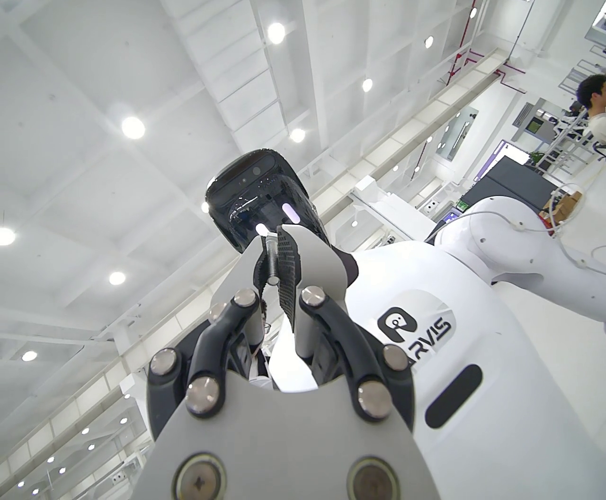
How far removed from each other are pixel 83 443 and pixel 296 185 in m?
7.509

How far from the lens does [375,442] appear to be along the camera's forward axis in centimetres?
4.9

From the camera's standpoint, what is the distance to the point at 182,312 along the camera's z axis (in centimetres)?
432.7

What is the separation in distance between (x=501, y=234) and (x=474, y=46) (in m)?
7.619

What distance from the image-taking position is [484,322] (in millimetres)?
201

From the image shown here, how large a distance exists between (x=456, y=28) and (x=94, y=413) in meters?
10.599

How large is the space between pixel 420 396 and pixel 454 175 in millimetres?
7557

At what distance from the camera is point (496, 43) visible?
4.328 metres

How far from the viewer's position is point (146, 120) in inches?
102.18

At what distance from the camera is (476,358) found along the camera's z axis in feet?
0.628

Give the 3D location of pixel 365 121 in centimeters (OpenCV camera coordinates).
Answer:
(147.7, -240.8, 445.0)

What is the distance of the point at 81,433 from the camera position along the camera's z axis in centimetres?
417.9

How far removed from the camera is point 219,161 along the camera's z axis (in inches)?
132.91

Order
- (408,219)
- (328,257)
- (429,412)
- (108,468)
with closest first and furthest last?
(328,257), (429,412), (408,219), (108,468)

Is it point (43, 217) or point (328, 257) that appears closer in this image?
point (328, 257)

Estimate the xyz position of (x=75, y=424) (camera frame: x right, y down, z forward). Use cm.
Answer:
(-413.9, 351.6, 401.6)

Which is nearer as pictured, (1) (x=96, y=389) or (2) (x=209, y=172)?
(2) (x=209, y=172)

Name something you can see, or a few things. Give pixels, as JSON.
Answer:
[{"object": "small threaded silver metal bolt", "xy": [271, 261]}]
